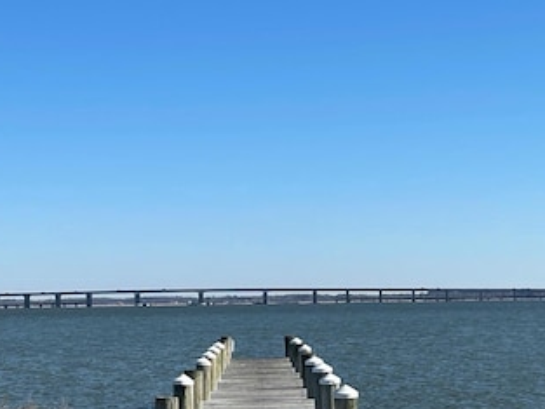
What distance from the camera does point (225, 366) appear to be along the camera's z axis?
101ft

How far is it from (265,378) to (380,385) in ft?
44.1

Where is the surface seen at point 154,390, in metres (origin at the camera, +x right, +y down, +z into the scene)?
(-4.02, 6.33, 39.85)

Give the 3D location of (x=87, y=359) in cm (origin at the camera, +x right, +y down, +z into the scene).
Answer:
(-959, 806, 6112)

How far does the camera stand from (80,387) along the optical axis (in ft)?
138

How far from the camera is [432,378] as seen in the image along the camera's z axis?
4389cm

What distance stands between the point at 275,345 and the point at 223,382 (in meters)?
45.4

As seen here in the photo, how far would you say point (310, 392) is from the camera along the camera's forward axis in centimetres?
2150

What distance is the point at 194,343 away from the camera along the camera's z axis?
7874cm

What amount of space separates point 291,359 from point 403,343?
43.7 metres

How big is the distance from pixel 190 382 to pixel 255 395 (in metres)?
6.05

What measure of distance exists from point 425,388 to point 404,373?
7.35 meters

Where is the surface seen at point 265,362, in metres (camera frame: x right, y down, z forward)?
(-0.19, 4.43, 32.82)

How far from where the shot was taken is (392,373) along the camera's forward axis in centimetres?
4624

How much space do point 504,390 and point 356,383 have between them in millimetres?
5017

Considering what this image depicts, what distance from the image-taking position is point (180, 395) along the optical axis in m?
16.9

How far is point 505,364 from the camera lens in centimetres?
5308

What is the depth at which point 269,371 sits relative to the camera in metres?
29.6
